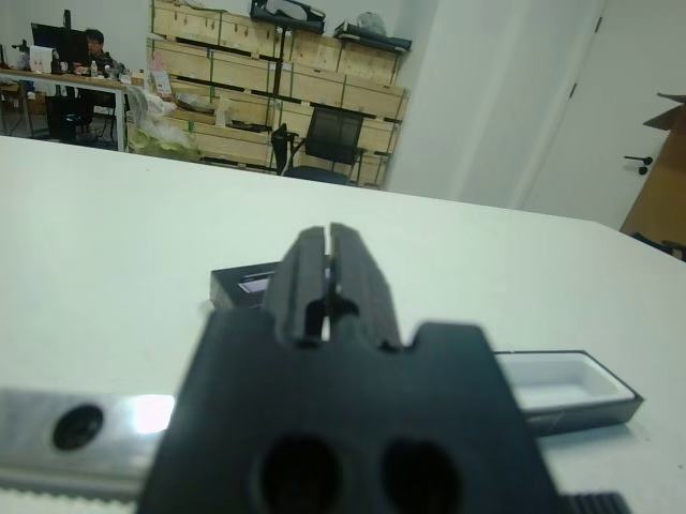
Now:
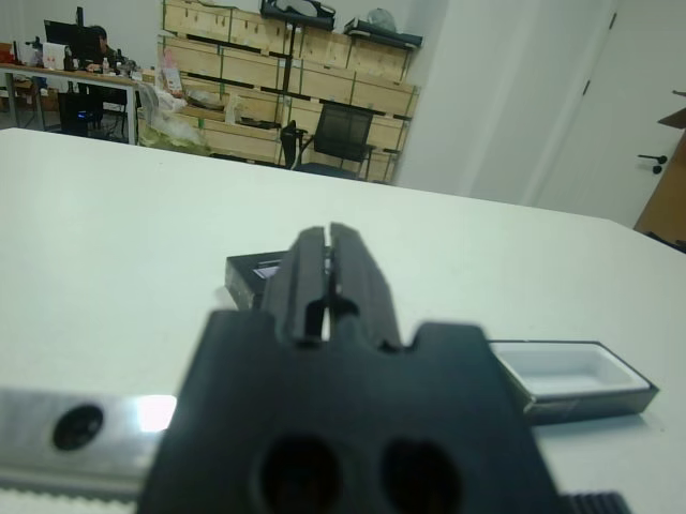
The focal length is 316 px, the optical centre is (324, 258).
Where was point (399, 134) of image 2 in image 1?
[389, 137]
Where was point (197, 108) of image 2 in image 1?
[187, 111]
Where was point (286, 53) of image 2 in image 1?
[276, 56]
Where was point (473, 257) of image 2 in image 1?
[461, 264]
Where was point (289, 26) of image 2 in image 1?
[279, 29]
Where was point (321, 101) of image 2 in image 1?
[311, 104]
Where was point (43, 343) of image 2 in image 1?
[21, 365]
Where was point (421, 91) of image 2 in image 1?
[411, 94]
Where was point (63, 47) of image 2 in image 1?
[51, 50]
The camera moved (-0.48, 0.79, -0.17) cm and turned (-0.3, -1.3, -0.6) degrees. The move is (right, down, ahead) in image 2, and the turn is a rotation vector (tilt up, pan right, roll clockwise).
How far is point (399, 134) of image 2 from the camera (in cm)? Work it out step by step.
Same point in image 1: (389, 137)
Lens distortion: small
Without the rotation = (389, 137) rotated by (0.3, 1.3, 0.6) degrees = (398, 135)
Disparity in x = 398 - 399 = -1 px, too small to triangulate
Depth ≈ 260.4 cm
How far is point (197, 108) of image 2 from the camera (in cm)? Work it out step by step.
Same point in image 1: (187, 111)
Lens distortion: small
Without the rotation = (187, 111) rotated by (0.3, 1.3, 0.6) degrees = (197, 109)
Disparity in y = 109 - 108 = 1 px, too small to triangulate
Depth ≈ 237.2 cm
